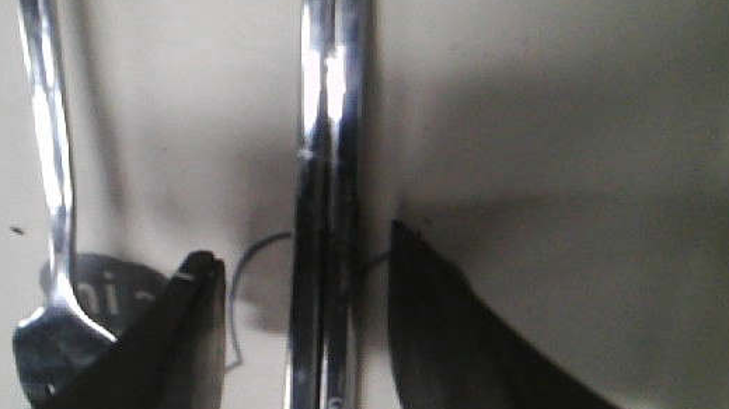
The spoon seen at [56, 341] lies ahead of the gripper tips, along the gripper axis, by 0.011 metres.
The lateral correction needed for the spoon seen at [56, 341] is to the left.
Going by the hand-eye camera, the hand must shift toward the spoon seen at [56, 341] down.
